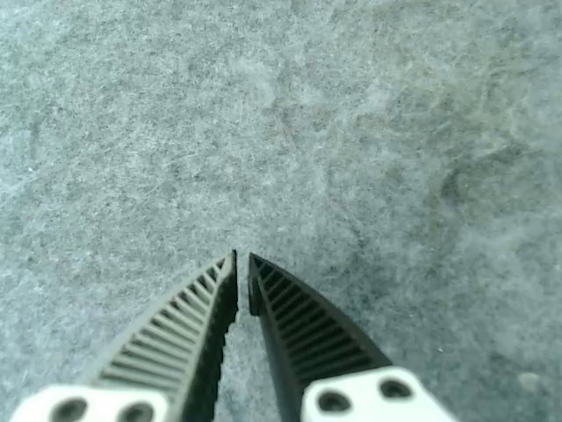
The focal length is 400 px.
Q1. Camera distance of the spot at pixel (103, 319)? Use inches.
A1. 6 inches.

Q2. camera to the bare grey felt table cover at (395, 132) distance pls
Use inches.
A2. 6 inches.

Q3. how far is it the spot at pixel (103, 319) to the spot at pixel (262, 181)
Use inches.
A3. 3 inches.

Q4. So how far away from us is the spot at pixel (95, 249) in this picture? Use inches.
A4. 6 inches.

